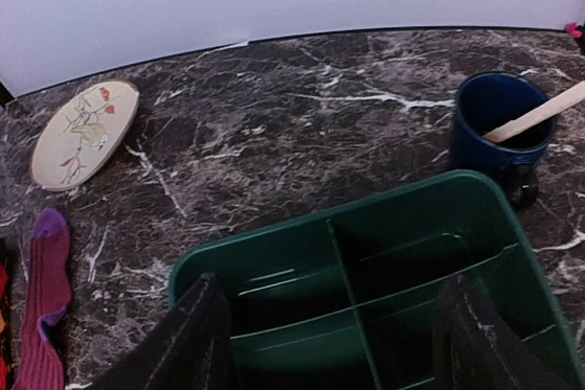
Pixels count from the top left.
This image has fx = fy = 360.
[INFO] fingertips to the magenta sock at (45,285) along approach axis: 13 cm
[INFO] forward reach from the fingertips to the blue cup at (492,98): 24 cm
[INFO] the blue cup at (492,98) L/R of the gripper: Right
